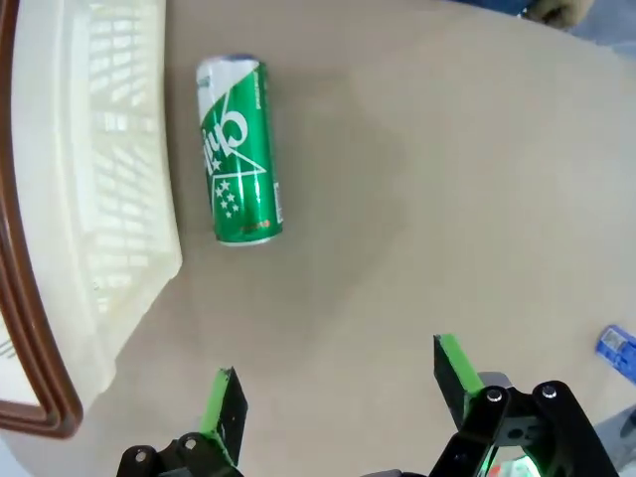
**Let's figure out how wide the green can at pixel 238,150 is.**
roughly 5 cm

